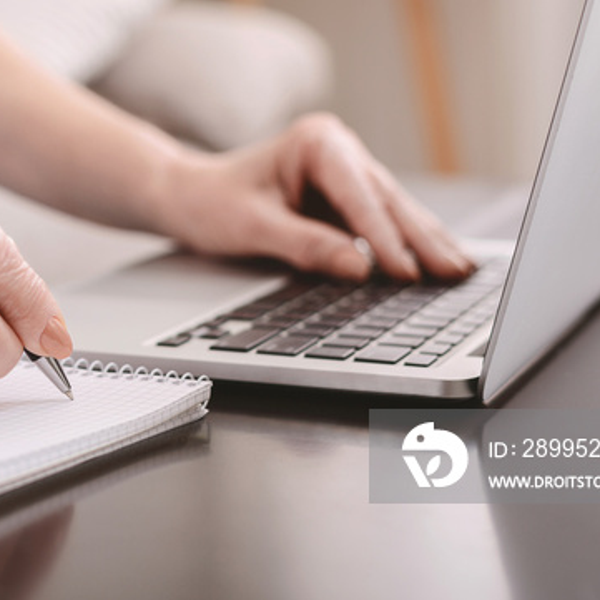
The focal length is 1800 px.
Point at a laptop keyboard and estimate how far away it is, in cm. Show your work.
Location: (356, 319)
Edge pixels: (160, 343), (496, 306)
Size in pixels = √((496 - 160)² + (343 - 306)²) = 338 px
Physical size ≈ 12.6 cm
Depth = focal length × physical size / size in pixels = 1800 × 12.6 / 338 = 67.1 cm
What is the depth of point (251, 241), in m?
0.803
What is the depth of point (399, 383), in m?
0.589
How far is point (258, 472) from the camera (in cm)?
54.8
